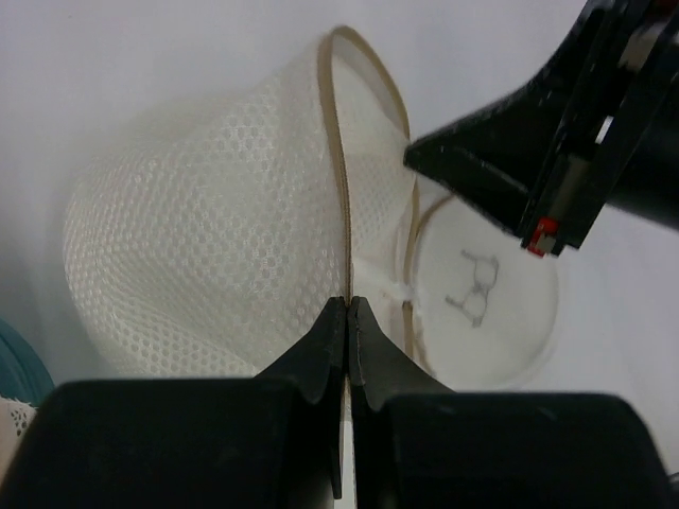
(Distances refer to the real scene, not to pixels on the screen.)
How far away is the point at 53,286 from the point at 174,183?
0.129 meters

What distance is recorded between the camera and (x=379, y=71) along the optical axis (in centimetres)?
30.8

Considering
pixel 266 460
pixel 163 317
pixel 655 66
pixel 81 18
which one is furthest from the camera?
pixel 81 18

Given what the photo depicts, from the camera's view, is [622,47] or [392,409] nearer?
[392,409]

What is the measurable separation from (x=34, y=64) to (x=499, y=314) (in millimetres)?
362

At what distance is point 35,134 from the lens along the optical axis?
0.251 m

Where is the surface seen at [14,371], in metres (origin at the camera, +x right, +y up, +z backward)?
(-0.138, -0.049, -0.171)

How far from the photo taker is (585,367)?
1.125 feet

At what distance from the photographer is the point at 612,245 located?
1.194ft

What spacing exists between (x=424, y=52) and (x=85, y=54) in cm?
24.4

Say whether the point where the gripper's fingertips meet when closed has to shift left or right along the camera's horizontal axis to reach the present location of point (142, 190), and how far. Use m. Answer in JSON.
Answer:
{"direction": "left", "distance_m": 0.090}

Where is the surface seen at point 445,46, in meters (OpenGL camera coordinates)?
(0.082, 0.172, -0.338)

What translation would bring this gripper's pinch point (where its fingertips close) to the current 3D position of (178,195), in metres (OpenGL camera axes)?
(-0.074, 0.045, -0.032)

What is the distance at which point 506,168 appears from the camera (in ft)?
0.625

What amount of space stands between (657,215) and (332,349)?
0.139 metres

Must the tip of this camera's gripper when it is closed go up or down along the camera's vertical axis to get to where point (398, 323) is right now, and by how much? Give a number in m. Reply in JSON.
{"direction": "down", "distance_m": 0.029}

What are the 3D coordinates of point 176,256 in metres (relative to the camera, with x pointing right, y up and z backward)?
(-0.075, 0.000, -0.183)

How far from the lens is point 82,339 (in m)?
0.246

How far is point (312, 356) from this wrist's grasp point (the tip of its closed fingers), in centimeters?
5.9

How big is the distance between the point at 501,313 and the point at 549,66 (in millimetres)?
214

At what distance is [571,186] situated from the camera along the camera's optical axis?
0.158 metres

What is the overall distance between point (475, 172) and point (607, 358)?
0.254 metres

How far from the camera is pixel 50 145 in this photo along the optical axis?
25.3 cm

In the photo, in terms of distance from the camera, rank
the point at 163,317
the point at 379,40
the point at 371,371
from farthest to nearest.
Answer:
the point at 379,40
the point at 163,317
the point at 371,371

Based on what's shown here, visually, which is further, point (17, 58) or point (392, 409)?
point (17, 58)

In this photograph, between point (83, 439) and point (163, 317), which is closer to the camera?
point (83, 439)

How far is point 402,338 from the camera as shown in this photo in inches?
11.59
